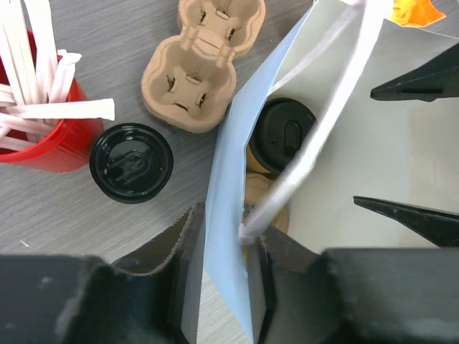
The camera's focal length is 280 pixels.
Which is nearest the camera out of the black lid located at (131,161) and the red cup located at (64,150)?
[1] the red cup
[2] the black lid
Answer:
1
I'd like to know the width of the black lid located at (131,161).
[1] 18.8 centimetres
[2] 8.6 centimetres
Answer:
2
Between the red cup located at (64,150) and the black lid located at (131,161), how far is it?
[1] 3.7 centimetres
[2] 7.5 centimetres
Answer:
2
